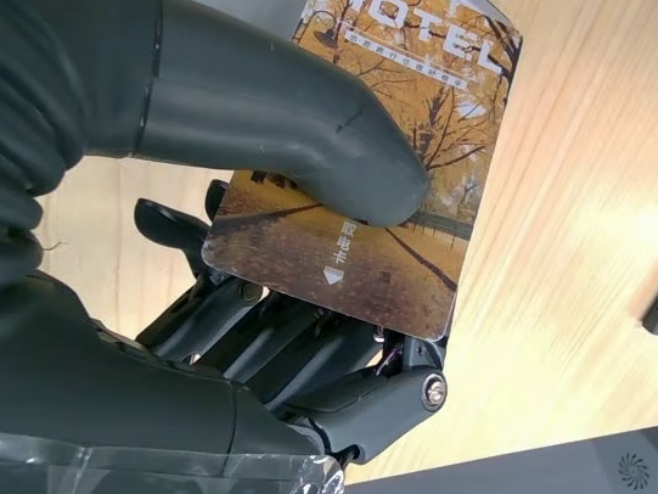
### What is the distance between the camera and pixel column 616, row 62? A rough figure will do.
It's roughly 24cm from the lens.

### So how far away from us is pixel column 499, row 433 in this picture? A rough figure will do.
Estimated at 40cm.

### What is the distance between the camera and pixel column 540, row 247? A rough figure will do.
Approximately 29cm.

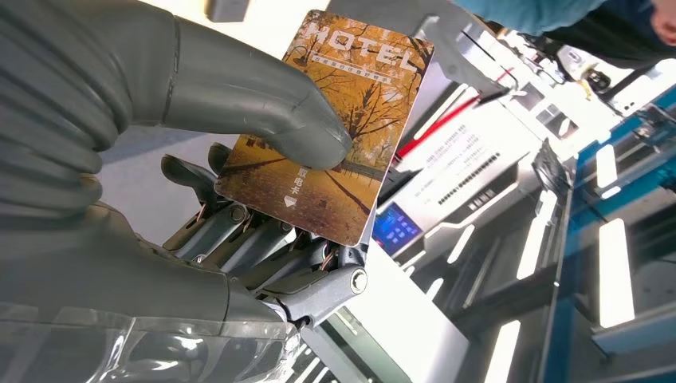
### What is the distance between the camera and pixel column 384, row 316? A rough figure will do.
It's roughly 331cm from the lens.

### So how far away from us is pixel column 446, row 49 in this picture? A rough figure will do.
Estimated at 331cm.

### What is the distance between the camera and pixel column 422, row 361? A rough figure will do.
Approximately 320cm.

